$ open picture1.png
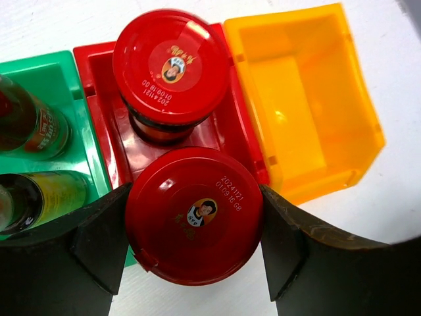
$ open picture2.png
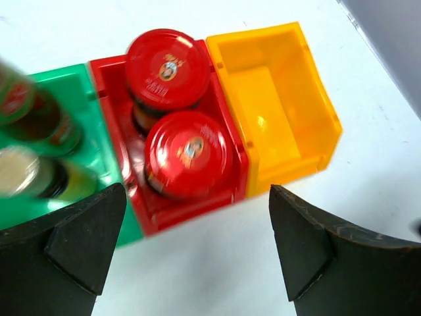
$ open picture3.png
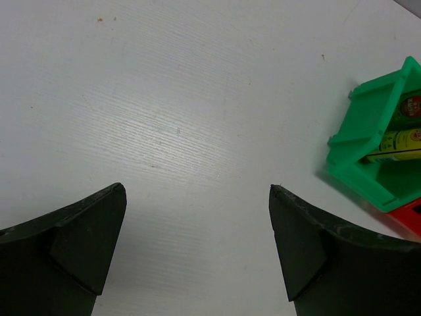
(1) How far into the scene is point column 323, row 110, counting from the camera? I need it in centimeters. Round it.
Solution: 39
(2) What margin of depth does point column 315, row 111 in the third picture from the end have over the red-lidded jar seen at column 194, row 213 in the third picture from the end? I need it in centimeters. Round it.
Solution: 18
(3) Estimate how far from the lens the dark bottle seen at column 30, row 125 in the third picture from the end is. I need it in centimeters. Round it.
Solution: 17
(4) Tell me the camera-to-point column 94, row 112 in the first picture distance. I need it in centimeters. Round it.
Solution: 19
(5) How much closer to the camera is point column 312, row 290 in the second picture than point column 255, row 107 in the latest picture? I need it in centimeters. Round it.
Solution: 26
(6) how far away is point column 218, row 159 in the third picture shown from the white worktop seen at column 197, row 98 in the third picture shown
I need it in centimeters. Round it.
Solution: 8
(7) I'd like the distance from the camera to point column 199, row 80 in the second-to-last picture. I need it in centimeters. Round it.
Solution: 20
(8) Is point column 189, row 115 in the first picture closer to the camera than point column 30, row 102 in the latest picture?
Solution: yes
